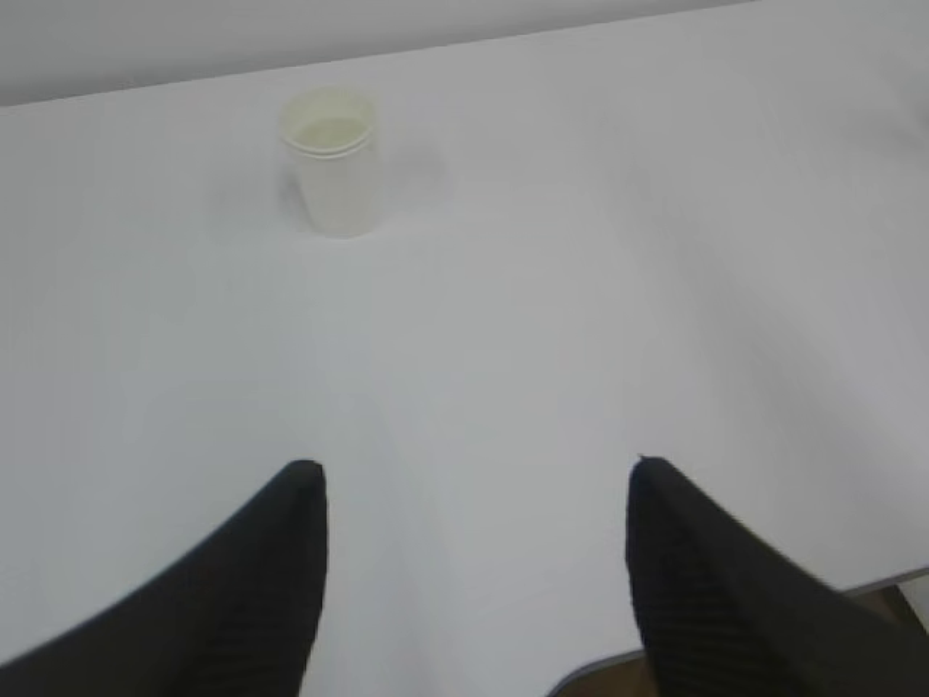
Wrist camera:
Q: How wide is the cup from the gripper's point of view? A rough figure will do. Tell me briefly.
A: I'd say 0.05 metres.
Q: Estimate the physical length of the cup from the picture. A rough figure will do. Tell me briefly.
A: Estimated 0.10 metres.
